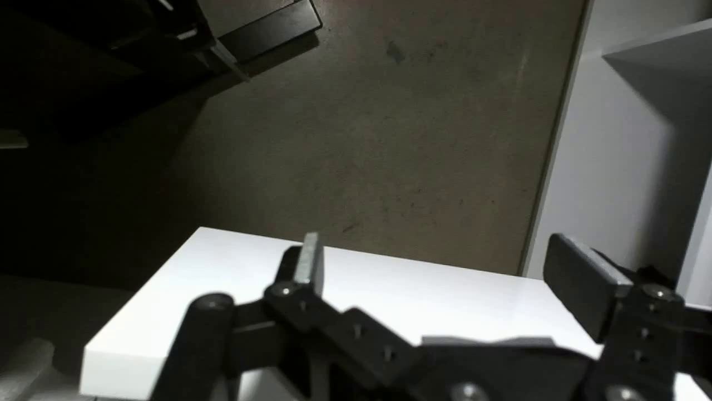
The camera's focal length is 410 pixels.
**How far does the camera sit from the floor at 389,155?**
932 mm

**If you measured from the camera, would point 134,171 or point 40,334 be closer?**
Point 40,334

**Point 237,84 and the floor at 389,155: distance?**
378 mm

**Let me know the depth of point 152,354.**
157 mm

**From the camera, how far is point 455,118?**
924 mm

